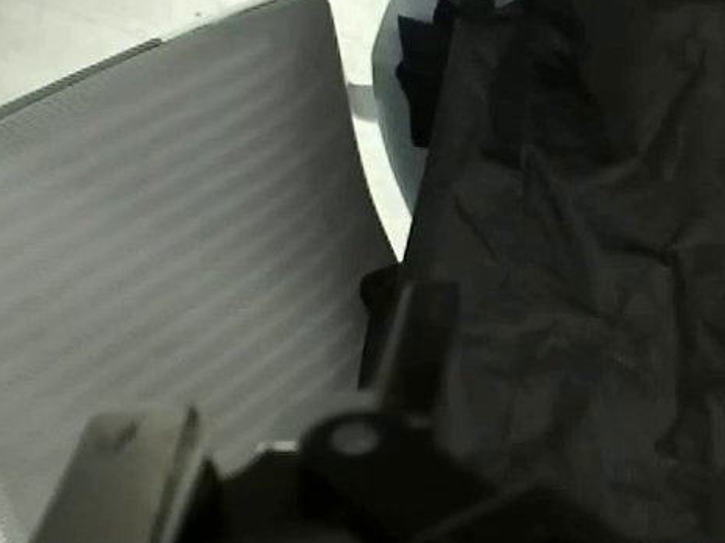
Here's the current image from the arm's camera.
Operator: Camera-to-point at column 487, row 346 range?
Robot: approx. 65.0 centimeters
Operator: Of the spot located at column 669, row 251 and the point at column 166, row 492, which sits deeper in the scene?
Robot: the spot located at column 669, row 251
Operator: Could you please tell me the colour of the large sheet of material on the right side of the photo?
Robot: Black or very dark grey
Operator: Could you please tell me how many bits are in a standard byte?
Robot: Eight bits
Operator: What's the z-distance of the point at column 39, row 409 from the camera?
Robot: approx. 62.6 centimeters
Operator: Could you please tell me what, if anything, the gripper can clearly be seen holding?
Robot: Nothing clearly visible
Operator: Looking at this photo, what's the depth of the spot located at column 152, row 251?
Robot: approx. 67.5 centimeters
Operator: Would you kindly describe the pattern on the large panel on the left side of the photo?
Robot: It has soft, slanted light and dark stripes running across it.
